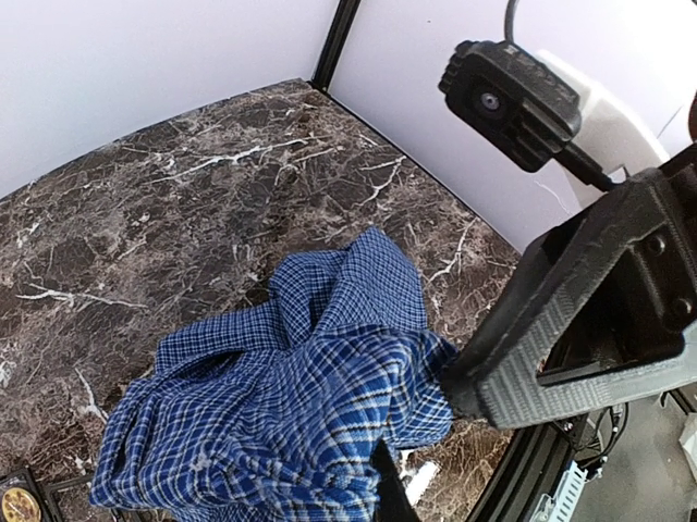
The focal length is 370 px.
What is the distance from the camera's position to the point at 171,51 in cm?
46.4

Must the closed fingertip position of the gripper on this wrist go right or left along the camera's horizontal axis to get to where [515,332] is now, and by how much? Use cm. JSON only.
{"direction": "right", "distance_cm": 4.3}

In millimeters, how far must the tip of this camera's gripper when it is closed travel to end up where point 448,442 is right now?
358

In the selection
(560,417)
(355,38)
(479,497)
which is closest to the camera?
(560,417)

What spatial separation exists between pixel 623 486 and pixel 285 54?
0.992 metres

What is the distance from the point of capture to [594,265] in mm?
85

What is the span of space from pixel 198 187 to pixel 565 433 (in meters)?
0.630

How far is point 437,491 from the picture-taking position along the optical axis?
0.351 m

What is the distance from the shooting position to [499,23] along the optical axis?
0.492 metres

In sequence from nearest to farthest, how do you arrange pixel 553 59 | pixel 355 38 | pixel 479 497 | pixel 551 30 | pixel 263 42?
pixel 553 59 → pixel 479 497 → pixel 551 30 → pixel 263 42 → pixel 355 38

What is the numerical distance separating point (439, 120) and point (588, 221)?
626 mm

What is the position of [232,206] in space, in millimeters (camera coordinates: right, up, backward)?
(-149, 72, -486)

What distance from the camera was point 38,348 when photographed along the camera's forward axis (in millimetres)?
299

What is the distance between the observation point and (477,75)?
119 millimetres

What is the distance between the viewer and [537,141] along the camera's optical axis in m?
0.122

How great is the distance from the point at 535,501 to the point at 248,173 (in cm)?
60.7

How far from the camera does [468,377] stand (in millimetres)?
95

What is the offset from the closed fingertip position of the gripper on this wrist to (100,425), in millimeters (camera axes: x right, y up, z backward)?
(-239, -108, -194)

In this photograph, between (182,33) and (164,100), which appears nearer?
(182,33)

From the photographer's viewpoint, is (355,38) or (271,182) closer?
(271,182)

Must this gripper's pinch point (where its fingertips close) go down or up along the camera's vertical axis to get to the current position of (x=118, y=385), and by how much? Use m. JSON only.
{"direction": "down", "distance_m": 0.073}

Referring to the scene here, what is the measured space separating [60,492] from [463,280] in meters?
0.575

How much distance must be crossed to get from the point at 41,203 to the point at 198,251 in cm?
24.4

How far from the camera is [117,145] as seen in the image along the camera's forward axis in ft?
1.580

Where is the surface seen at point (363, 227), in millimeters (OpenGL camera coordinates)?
(29, 45, -535)

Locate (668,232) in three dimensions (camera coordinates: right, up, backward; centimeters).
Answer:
(9.7, 0.8, -8.2)

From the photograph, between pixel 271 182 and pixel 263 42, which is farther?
pixel 263 42
